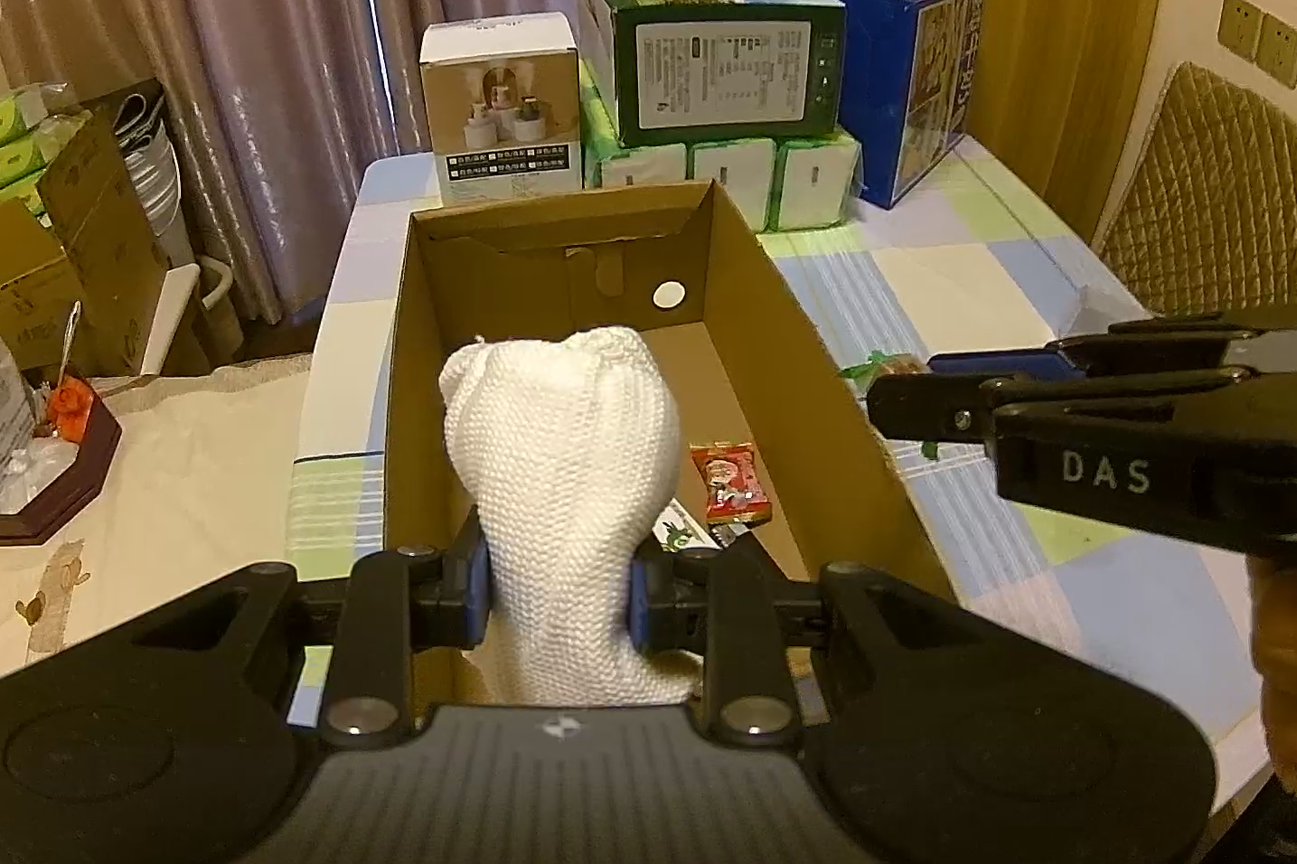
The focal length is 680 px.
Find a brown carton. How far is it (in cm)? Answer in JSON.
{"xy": [550, 267], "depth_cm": 47.9}
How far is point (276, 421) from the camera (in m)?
0.857
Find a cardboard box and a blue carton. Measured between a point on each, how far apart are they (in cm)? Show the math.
Cardboard box: pixel (500, 80), depth ≈ 53.8 cm
Blue carton: pixel (912, 23), depth ≈ 50.8 cm
Gap in the image plane ≈ 38.4 cm
Depth gap = 53.8 − 50.8 = 3.0 cm
Straight-line distance = √(gap in the image plane² + depth gap²) = √(38.4² + 3.0²) = 38.5 cm
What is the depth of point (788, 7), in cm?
48.0
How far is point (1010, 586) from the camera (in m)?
0.337
